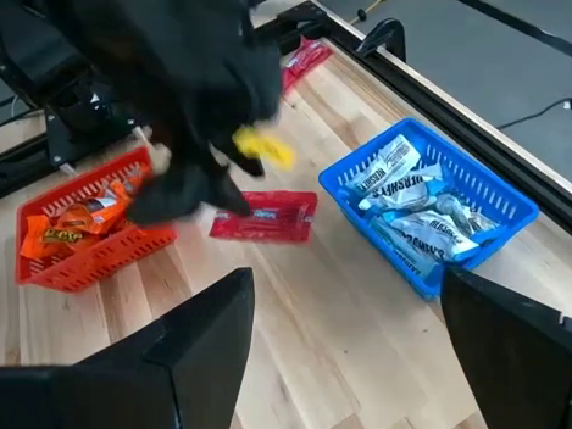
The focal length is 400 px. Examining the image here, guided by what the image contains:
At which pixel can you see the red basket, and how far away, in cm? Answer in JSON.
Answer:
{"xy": [89, 234], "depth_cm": 41.4}

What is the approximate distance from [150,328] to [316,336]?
0.281 metres

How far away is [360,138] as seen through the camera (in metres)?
0.460

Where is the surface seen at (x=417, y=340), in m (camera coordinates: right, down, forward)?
(0.107, 0.102, 0.311)

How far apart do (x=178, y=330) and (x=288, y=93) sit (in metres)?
0.510

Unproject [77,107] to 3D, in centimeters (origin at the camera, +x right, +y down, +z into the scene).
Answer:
(-26.8, -13.8, 53.2)

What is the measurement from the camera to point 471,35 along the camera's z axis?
1868 mm

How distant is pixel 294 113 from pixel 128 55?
0.318m

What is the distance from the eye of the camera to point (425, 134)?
365mm

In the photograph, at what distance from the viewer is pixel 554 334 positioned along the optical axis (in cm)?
6.4

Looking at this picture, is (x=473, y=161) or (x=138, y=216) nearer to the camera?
(x=138, y=216)

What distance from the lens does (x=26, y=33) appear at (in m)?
0.443

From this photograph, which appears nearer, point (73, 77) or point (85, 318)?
point (85, 318)

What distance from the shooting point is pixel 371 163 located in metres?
0.371

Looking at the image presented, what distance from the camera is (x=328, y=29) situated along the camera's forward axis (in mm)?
592

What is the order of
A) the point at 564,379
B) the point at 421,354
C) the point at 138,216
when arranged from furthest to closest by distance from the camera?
the point at 421,354
the point at 138,216
the point at 564,379

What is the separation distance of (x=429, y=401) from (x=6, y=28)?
0.534 metres

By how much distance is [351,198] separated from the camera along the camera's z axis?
0.373 m
